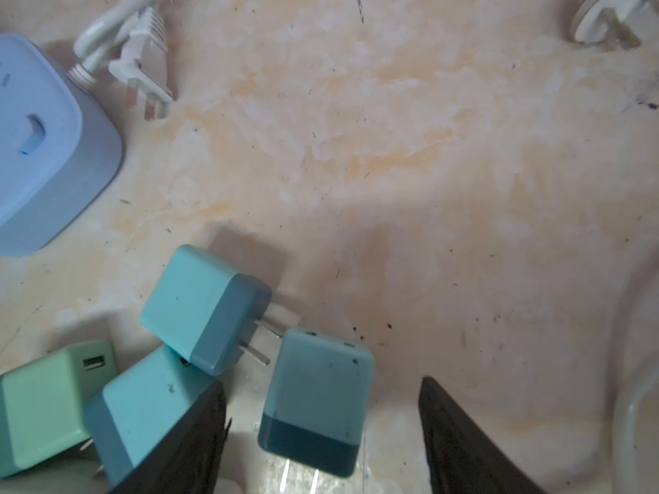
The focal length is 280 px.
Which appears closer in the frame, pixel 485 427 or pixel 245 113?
pixel 485 427

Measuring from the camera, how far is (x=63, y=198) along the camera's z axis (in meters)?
0.143

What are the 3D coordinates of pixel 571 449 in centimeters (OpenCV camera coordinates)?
(10.6, 8.3, 12.7)

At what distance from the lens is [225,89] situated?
0.164 meters

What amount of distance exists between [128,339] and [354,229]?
0.440 ft

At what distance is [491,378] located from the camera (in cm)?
13.3

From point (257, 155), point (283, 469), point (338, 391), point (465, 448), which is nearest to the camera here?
point (465, 448)

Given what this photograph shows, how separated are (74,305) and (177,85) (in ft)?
0.444

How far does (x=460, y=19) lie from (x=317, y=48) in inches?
3.29

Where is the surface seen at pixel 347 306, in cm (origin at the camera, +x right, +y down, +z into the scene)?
(0.9, 2.8, 14.2)

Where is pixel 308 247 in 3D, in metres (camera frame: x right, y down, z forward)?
(-0.011, 0.000, 0.147)

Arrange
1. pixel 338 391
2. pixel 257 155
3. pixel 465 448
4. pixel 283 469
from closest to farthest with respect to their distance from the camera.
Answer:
pixel 465 448
pixel 338 391
pixel 283 469
pixel 257 155

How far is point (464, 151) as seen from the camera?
0.149 m

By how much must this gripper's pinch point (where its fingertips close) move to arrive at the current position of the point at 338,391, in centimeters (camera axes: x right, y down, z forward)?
(0.8, 0.5, 1.7)

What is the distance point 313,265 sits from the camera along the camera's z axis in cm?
14.6

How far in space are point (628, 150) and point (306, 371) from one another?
0.612ft

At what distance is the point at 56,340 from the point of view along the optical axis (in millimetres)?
149

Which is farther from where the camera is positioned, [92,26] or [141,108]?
[141,108]

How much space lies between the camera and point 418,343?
0.137 meters

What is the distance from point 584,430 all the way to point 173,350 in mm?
186

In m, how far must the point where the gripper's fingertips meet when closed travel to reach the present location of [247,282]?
0.054

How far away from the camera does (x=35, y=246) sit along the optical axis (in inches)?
5.97

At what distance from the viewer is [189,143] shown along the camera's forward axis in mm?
161

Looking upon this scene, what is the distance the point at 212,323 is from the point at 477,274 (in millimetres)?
127

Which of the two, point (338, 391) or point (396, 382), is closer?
point (338, 391)

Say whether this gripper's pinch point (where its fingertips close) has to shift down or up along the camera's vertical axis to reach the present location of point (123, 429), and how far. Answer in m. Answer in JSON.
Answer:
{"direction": "down", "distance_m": 0.023}

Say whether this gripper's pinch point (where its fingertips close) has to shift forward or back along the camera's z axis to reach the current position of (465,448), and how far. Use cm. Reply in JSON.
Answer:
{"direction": "back", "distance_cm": 2.7}
